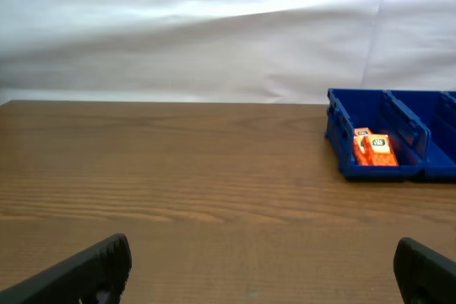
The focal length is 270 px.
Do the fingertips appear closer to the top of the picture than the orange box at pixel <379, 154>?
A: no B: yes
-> A
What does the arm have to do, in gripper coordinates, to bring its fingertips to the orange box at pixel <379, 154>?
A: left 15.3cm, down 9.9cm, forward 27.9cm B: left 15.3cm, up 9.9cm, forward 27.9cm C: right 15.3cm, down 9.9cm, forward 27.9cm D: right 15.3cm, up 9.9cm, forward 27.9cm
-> C
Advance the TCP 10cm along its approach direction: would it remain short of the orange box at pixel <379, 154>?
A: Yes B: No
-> A
